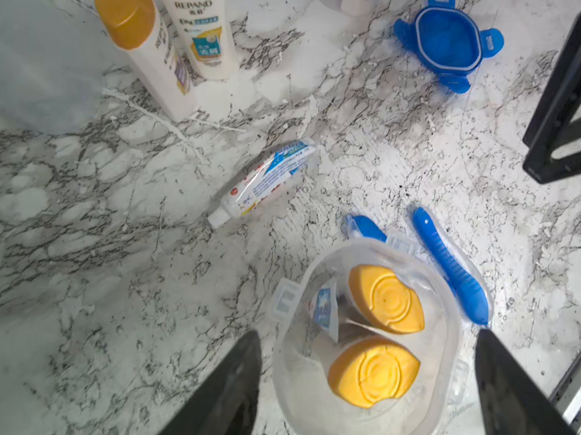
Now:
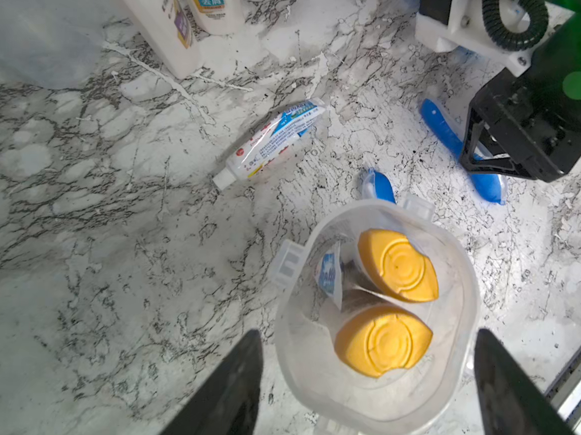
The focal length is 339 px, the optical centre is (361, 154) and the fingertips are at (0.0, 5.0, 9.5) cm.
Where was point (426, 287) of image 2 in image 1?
[413, 319]
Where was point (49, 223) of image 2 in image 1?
[43, 266]
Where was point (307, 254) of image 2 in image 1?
[303, 290]
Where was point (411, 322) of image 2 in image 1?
[400, 353]
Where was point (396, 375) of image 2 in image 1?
[387, 406]
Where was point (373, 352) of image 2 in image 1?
[364, 383]
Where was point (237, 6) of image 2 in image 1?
[232, 53]
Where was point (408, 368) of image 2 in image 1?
[397, 398]
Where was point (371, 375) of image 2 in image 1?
[363, 407]
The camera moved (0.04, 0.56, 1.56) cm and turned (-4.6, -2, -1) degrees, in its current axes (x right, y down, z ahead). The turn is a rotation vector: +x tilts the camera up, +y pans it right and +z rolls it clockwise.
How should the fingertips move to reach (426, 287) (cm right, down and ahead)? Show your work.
Match in image 1: (413, 319)
Lens distortion: small
Without the rotation = (413, 319) rotated by (4.6, 2, 1) degrees = (421, 288)
Parallax in x = 421 - 426 = -5 px, too small to triangulate
Depth by eye ≈ 14.8 cm
Right of the camera ≈ 2.8 cm
Down from the camera ≈ 5.5 cm
Offset = (right, down, depth) - fingertips = (2.8, 5.5, 14.8) - (0.0, 5.0, 9.5) = (2.8, 0.5, 5.3) cm
Between the fingers? no
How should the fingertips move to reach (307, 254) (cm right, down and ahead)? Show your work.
Match in image 1: (303, 290)
Lens distortion: small
Without the rotation = (303, 290) rotated by (4.6, 2, 1) degrees = (315, 258)
Parallax in x = 315 - 307 = 8 px, too small to triangulate
Depth by eye ≈ 13.0 cm
Right of the camera ≈ -2.1 cm
Down from the camera ≈ 3.6 cm
Offset = (right, down, depth) - fingertips = (-2.1, 3.6, 13.0) - (0.0, 5.0, 9.5) = (-2.1, -1.4, 3.5) cm
Between the fingers? no
